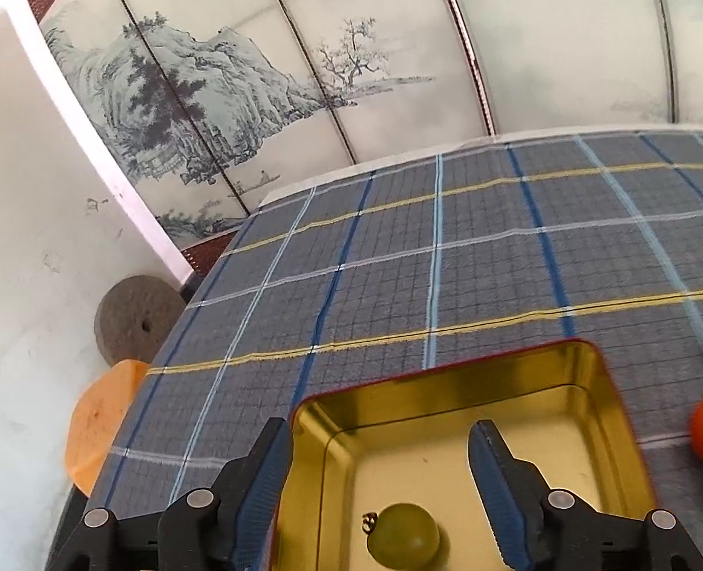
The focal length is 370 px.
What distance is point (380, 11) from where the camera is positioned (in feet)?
2.412

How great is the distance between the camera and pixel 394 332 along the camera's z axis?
0.292 m

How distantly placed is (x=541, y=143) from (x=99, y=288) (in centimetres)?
162.9

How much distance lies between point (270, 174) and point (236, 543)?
4.368 feet

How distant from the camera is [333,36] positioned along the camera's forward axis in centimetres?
86.1

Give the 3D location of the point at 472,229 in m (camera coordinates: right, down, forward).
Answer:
(0.119, -0.057, 0.354)

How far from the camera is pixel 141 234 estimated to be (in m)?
1.567

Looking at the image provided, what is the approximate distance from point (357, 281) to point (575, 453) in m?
0.250

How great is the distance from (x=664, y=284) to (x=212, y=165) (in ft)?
4.620

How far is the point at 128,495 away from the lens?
0.883 feet

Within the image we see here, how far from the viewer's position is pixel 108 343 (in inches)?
49.90

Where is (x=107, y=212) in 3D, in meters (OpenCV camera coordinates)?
(-1.102, -0.363, 1.407)

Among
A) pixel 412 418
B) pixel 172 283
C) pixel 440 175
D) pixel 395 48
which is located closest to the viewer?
pixel 412 418

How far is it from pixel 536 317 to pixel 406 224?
199mm

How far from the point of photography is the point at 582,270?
260 mm

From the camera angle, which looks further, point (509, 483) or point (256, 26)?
point (256, 26)

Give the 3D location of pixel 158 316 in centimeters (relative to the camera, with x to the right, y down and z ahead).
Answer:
(-86.0, 11.4, 150.0)

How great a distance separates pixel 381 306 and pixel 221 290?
0.808 ft

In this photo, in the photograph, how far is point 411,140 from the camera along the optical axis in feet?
3.247

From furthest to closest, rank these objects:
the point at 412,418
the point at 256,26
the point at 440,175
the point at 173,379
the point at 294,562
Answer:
the point at 256,26
the point at 440,175
the point at 173,379
the point at 412,418
the point at 294,562

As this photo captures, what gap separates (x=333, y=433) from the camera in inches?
8.95

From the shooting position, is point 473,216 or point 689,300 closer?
point 689,300

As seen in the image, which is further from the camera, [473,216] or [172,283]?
[172,283]
